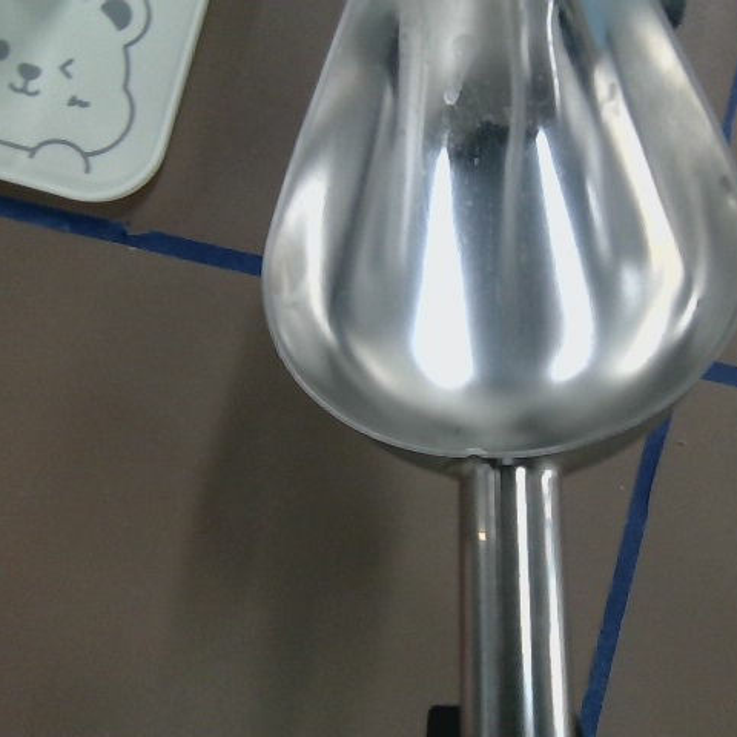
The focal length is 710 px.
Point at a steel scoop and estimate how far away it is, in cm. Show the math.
Location: (496, 211)
Edges: (264, 265), (668, 407)
Span in pixels = √((668 − 264)² + (407 − 265)²) = 428 px
Physical span ≈ 8.9 cm
Depth = focal length × physical span ÷ span in pixels = 710 × 8.9 ÷ 428 = 14.8 cm
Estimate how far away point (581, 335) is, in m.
0.14
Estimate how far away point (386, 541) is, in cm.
33.8
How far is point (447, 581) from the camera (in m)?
0.34
